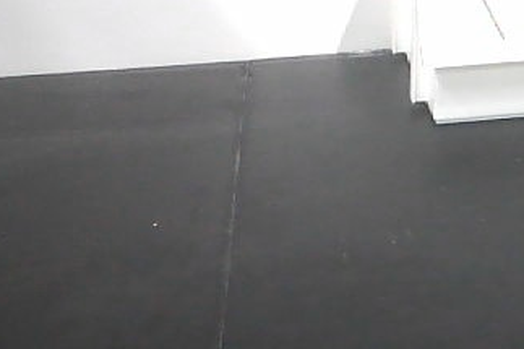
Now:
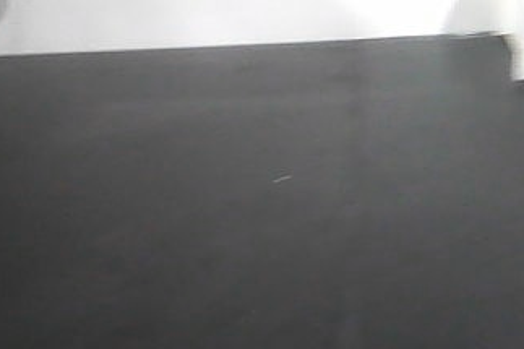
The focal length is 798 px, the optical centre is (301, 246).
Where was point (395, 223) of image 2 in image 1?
[282, 271]
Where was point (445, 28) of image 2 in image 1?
[341, 46]
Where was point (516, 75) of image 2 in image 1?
[414, 97]
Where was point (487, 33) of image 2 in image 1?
[384, 51]
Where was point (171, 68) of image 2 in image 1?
[48, 97]
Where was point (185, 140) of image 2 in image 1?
[58, 180]
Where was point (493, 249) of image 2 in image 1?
[387, 297]
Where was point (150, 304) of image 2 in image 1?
out of view
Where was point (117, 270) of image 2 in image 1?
out of view
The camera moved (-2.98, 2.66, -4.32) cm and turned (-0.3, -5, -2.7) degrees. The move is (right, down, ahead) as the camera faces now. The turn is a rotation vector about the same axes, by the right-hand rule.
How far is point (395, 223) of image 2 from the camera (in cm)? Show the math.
Same point in image 1: (282, 271)
Lens distortion: small
Corrected for the turn = (282, 271) rotated by (0.3, 5, 2.7) degrees = (351, 268)
Parallax in y = 268 − 223 = 45 px
Pixels from centre = 268 − 246 = 22 px
Depth = (focal length × move down − pixels from centre × move ahead) ÷ parallax = (798 × 2.66 − 22 × (-4.32)) ÷ 45 = (2122.68 − (-95.04)) ÷ 45 = 2217.72 ÷ 45 = 49.3 cm
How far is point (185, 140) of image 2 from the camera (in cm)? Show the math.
Same point in image 1: (58, 180)
Lens distortion: small
Corrected for the turn = (58, 180) rotated by (0.3, 5, 2.7) degrees = (136, 168)
Parallax in x = 136 − 185 = -49 px
Pixels from centre = 136 − 301 = -165 px
Depth = (focal length × move right − pixels from centre × move ahead) ÷ parallax = (798 × (-2.98) − (-165) × (-4.32)) ÷ (-49) = (-2378.04 − 712.8) ÷ (-49) = -3090.84 ÷ (-49) = 63.1 cm
